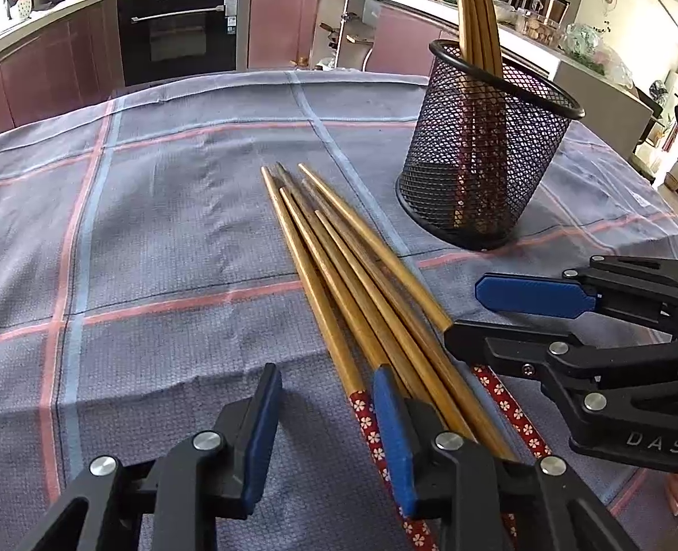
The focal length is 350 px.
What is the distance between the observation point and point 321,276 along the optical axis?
0.524ft

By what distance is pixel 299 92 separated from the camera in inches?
11.20

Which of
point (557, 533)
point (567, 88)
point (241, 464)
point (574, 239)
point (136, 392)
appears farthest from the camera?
point (567, 88)

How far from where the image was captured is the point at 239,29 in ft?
5.776

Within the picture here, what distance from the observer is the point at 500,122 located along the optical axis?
139mm

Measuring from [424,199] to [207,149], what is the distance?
143 mm

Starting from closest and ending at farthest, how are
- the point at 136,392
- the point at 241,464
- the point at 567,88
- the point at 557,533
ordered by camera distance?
the point at 557,533, the point at 241,464, the point at 136,392, the point at 567,88

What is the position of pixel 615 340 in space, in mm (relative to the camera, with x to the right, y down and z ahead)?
(168, 37, 164)

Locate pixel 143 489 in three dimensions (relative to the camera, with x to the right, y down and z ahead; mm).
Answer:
(-43, 48, 59)

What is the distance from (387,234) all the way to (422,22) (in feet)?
3.484

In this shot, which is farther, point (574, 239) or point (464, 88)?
point (574, 239)

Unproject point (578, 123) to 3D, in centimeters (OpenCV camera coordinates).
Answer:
(40.9, -26.1, 45.9)

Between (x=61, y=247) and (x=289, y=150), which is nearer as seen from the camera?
(x=61, y=247)

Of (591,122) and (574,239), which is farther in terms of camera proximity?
(591,122)

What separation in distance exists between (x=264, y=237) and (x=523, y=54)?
0.767m

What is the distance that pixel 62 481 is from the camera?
0.080 m

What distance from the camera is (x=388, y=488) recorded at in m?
0.105

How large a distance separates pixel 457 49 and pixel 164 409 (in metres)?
0.236

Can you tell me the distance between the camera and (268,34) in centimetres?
185.7

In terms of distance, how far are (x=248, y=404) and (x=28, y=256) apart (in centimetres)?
15.7

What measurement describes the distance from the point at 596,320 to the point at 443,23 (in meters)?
0.988

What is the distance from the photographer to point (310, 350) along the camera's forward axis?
137 millimetres

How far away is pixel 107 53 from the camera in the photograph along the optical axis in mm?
1485
